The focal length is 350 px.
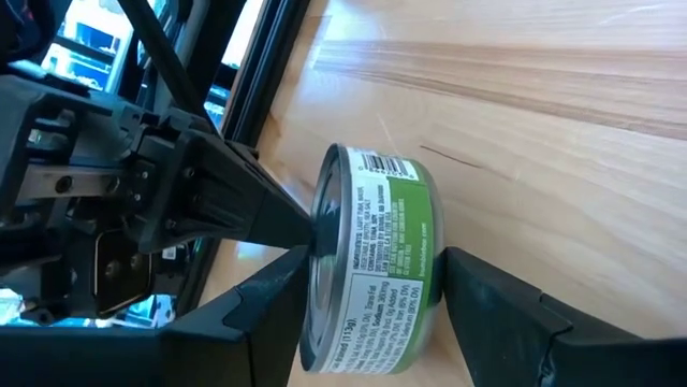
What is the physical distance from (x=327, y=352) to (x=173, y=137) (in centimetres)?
11.6

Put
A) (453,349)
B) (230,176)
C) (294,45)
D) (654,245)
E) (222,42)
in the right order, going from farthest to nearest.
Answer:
1. (222,42)
2. (294,45)
3. (230,176)
4. (453,349)
5. (654,245)

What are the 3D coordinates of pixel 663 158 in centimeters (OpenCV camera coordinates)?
(8.5, -1.0, 9.2)

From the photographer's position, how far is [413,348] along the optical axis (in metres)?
0.106

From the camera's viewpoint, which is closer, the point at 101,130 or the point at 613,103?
the point at 613,103

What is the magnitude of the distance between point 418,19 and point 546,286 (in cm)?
15.1

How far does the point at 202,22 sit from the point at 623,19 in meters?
0.520

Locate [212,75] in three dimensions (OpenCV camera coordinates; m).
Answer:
(-0.210, -0.189, 0.539)

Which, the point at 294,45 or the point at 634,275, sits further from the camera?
the point at 294,45

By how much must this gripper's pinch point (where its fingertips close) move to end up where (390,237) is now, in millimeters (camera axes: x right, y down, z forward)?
(2, -8, -10)

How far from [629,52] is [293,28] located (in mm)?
281

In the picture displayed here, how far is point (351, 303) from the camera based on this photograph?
0.099 meters

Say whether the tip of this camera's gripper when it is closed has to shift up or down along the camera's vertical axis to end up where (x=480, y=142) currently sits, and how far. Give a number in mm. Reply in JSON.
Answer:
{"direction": "up", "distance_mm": 41}

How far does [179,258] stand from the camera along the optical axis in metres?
0.366

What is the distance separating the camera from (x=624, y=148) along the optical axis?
3.94 inches

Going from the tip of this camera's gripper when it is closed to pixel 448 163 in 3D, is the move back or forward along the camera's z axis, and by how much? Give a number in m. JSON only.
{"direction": "forward", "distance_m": 0.042}

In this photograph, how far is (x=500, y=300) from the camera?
2.85 inches

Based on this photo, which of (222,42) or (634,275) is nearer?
(634,275)

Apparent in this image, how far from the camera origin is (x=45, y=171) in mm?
111

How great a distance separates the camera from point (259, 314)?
6.1 cm

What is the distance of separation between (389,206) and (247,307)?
5.2cm

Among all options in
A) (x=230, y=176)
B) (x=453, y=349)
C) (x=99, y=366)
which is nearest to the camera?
(x=99, y=366)

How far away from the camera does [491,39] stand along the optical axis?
0.147 m

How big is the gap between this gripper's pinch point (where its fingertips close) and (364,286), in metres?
0.014

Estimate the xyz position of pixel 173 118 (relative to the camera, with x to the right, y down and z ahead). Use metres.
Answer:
(-0.077, -0.035, 0.154)

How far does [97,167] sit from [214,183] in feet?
0.148

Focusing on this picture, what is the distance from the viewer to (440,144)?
0.157 meters
